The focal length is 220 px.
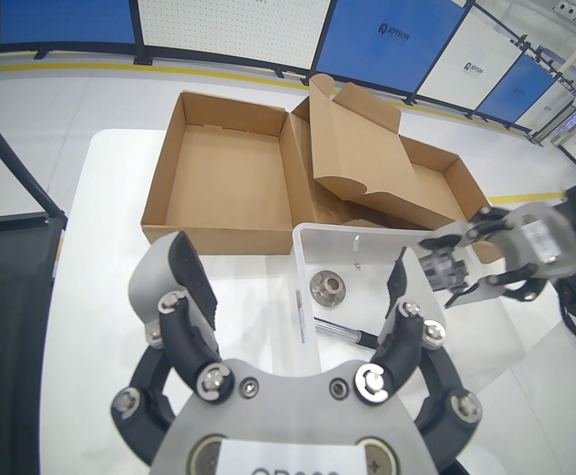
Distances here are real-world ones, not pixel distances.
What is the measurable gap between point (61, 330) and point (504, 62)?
4071 millimetres

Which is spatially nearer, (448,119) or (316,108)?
(316,108)

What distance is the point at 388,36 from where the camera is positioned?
1.783 m

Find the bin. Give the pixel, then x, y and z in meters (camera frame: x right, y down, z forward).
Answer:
(306, 233), at (0.027, -0.007, 0.276)

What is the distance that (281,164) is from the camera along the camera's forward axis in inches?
18.25

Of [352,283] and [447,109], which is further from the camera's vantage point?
[447,109]

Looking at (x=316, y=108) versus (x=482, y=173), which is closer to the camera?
(x=316, y=108)

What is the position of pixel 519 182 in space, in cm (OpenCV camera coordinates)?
(264.1, -63.8, 221.9)

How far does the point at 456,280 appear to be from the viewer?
0.752 feet

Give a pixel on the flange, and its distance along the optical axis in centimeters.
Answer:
(327,288), 32.2 centimeters

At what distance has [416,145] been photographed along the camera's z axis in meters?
0.560

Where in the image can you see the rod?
(342,333)

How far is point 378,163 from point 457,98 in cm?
331.0

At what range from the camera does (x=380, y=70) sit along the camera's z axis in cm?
204.8

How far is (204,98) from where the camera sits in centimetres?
40.9

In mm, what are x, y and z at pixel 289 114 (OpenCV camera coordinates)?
(9, -269, 455)

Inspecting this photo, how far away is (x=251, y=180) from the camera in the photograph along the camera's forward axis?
419mm

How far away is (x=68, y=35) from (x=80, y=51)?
12.0 centimetres

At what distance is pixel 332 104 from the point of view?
467 millimetres

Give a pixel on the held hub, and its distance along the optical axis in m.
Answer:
[443, 268], 0.232 m

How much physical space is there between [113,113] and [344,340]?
1752mm
